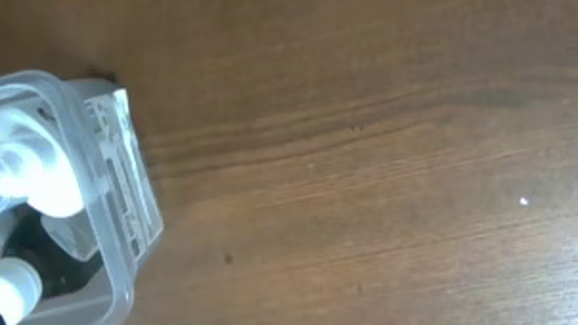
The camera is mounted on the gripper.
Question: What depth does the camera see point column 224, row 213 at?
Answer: 40.0 cm

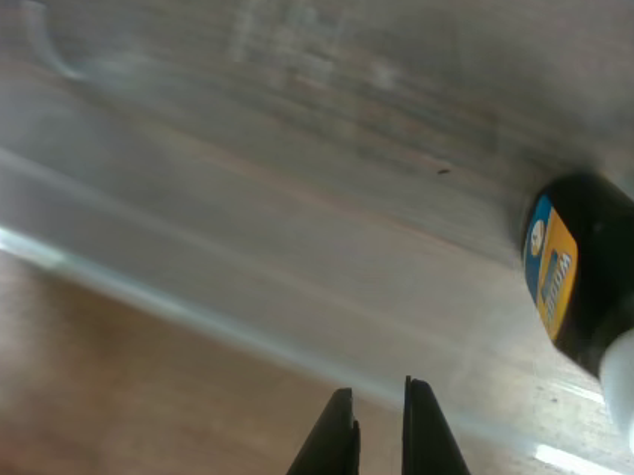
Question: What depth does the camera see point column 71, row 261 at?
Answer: 25.4 cm

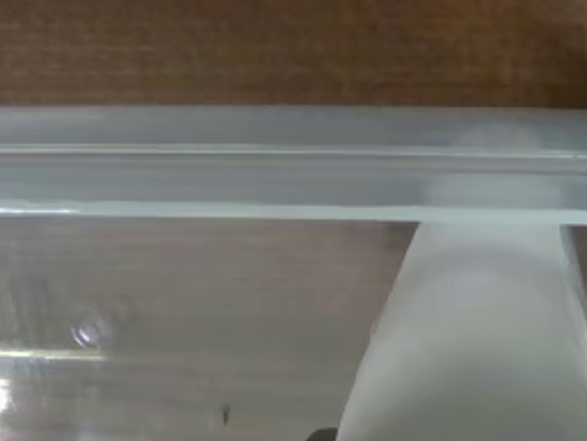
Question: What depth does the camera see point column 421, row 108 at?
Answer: 17.2 cm

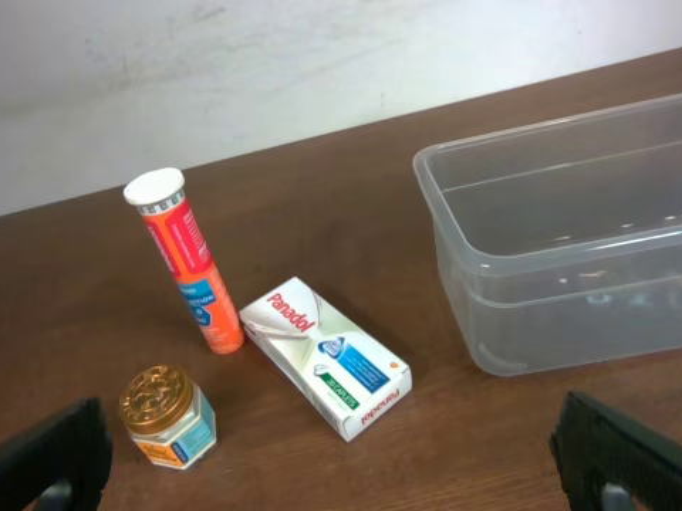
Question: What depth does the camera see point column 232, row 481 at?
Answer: 25.4 cm

